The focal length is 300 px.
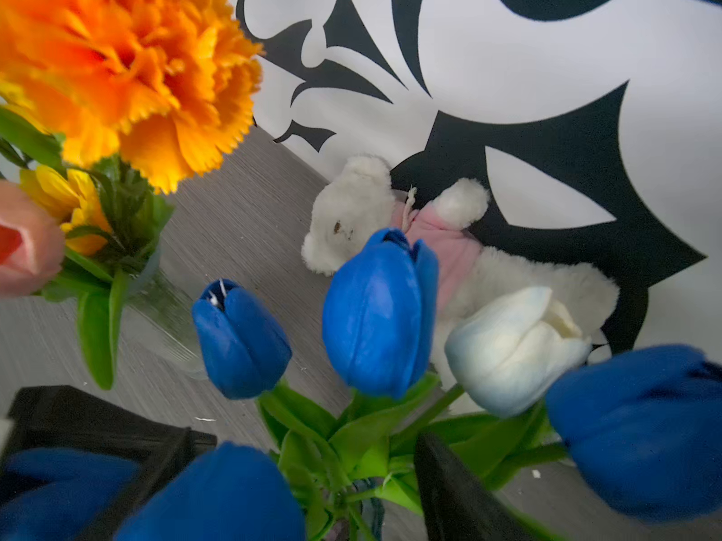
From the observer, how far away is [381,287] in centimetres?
7.5

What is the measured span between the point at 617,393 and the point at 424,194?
0.33m

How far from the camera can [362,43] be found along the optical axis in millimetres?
327

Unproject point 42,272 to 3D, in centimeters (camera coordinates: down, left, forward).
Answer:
(0.0, 8.8, 7.1)

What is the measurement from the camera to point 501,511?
0.07m

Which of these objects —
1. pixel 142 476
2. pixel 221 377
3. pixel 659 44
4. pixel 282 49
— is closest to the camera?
pixel 142 476

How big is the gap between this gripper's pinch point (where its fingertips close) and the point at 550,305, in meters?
0.09

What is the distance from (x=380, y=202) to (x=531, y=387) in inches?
10.71

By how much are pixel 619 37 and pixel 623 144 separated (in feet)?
0.22

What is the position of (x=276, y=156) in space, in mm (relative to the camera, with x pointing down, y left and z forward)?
(-190, 154, 525)

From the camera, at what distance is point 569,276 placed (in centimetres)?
29.9

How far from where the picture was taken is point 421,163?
37.6cm

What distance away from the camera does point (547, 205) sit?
0.31 m

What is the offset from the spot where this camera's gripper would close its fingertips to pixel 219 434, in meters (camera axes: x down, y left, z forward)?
(0.122, 0.148, 0.228)

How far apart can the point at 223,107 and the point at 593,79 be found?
0.26m

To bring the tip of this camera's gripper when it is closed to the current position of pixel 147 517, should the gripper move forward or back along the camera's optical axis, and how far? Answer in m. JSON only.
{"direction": "back", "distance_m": 0.043}

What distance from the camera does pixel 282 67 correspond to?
0.43 metres

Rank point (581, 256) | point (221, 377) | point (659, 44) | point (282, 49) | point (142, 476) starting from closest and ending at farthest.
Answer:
point (142, 476) → point (221, 377) → point (659, 44) → point (581, 256) → point (282, 49)

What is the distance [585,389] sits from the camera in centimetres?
9.4

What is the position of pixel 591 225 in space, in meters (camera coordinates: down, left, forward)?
(-0.036, -0.196, 0.295)

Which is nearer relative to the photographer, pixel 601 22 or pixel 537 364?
pixel 537 364

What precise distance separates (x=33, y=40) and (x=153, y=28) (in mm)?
25

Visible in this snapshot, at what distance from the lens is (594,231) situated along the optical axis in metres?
0.30

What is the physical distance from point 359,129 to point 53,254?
0.38 m

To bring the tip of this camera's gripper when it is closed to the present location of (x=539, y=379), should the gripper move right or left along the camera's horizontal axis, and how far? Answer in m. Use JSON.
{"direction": "right", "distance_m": 0.069}

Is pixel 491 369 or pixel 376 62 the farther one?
pixel 376 62

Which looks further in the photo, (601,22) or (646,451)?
(601,22)
